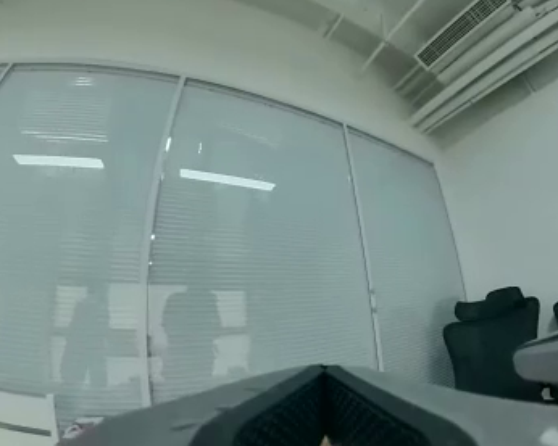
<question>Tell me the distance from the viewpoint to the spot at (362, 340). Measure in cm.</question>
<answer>It's about 106.6cm away.</answer>
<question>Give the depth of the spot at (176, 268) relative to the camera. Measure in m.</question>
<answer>That's 0.899m.</answer>
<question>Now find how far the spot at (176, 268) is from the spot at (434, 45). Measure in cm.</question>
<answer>Somewhere around 224.0cm.</answer>
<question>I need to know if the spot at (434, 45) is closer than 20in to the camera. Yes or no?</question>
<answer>No</answer>
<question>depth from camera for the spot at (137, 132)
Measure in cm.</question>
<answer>The camera is 102.3cm from the spot at (137, 132).</answer>
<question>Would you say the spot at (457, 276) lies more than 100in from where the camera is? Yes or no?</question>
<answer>No</answer>
